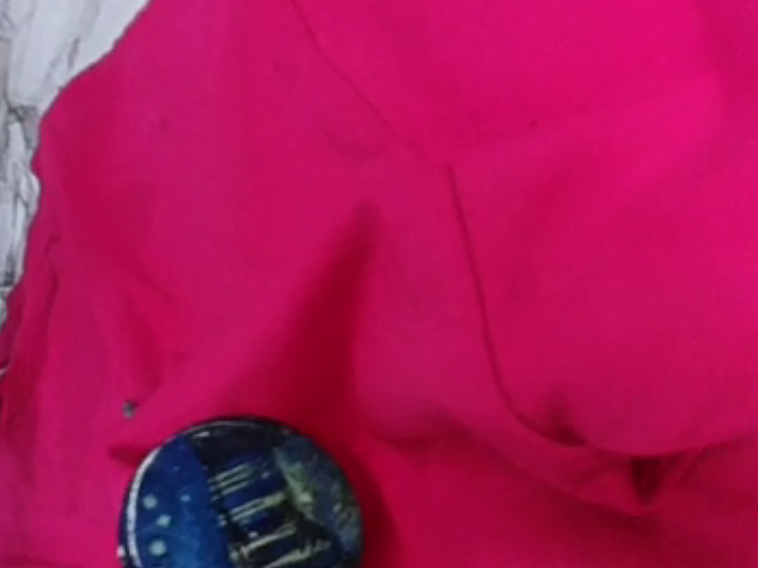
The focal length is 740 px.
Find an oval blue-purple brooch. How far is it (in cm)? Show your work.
Position in the image: (238, 515)
Edge pixels: (119, 536), (361, 536)
Size in the image = 361 - 119 = 242 px
Physical size ≈ 4.3 cm
Distance = focal length · physical size / size in the image = 740 · 4.3 / 242 = 13.1 cm
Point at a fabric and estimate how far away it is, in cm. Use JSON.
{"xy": [556, 37], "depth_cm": 12.6}
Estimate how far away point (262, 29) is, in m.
0.19
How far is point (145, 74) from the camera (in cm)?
22.9
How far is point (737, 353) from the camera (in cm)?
7.6
